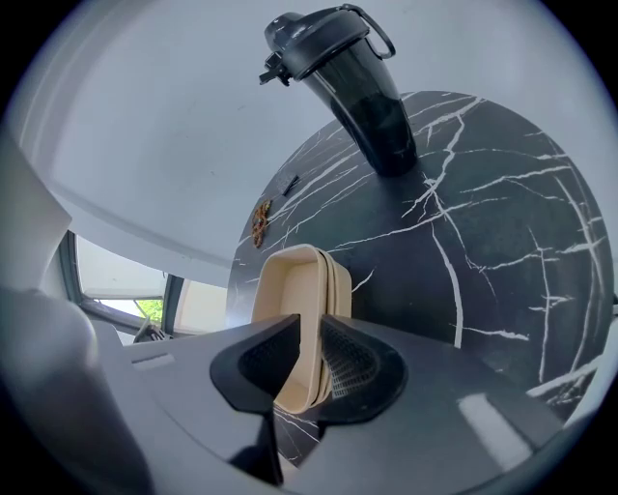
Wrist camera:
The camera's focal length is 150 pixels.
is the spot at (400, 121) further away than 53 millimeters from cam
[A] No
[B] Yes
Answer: B
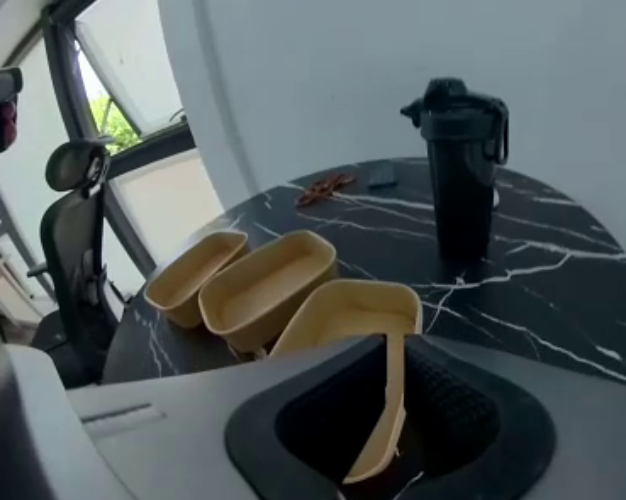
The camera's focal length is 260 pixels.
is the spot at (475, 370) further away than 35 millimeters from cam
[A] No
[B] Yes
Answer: B
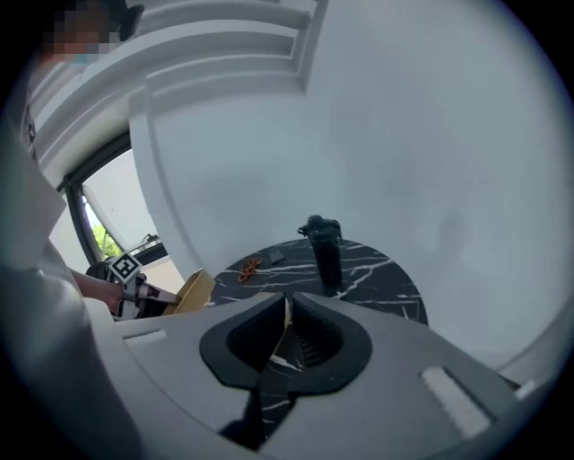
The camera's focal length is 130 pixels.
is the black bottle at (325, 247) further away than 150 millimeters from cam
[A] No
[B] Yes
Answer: B
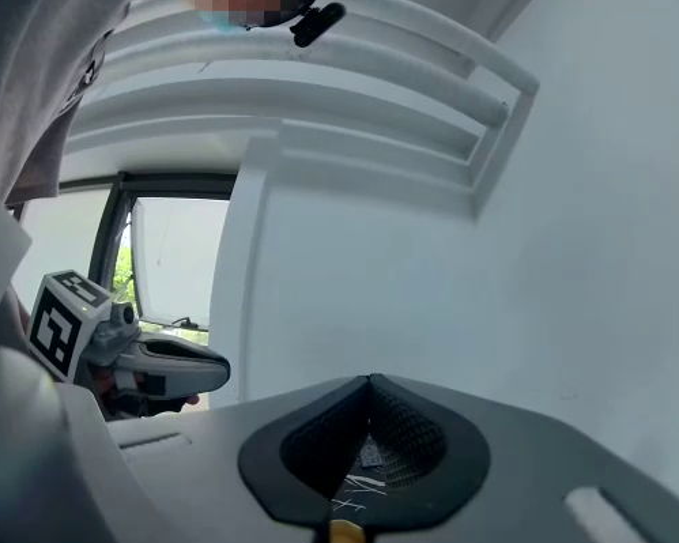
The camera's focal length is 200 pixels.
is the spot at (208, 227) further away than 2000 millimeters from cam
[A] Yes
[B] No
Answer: B
